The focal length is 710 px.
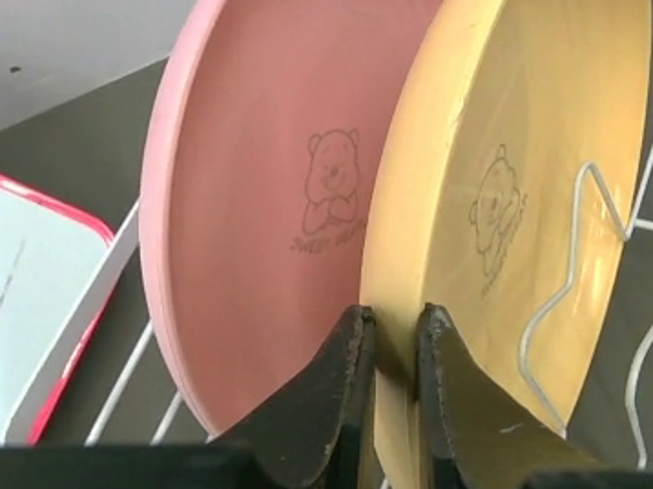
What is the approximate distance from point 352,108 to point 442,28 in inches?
4.25

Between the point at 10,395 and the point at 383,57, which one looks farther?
the point at 10,395

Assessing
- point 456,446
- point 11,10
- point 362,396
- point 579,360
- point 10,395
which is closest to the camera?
point 456,446

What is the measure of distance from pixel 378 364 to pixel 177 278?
0.223 ft

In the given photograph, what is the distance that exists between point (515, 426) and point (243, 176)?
0.146 metres

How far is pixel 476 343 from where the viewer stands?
214 millimetres

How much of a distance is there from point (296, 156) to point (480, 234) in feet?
0.219

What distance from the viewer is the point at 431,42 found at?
144 mm

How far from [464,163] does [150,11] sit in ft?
1.064

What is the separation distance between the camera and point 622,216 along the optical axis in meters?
0.287

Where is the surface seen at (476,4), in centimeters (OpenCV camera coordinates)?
(3.0, -4.8, 14.1)

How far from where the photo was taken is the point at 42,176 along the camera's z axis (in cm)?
45.9

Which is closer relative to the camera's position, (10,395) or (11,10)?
(10,395)

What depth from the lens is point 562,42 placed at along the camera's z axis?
0.225 metres

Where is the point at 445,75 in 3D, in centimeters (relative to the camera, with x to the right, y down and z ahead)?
(2.3, -3.3, 13.7)

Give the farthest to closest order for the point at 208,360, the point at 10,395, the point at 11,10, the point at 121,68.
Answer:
the point at 121,68
the point at 11,10
the point at 10,395
the point at 208,360

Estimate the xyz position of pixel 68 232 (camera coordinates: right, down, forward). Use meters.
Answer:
(-0.128, -0.006, 0.368)

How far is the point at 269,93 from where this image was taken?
21.8cm

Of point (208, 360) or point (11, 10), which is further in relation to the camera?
point (11, 10)

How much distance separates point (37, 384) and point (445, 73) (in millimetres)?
180

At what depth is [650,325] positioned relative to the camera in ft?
0.954

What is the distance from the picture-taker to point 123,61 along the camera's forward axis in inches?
18.80

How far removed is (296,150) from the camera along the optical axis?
235 mm
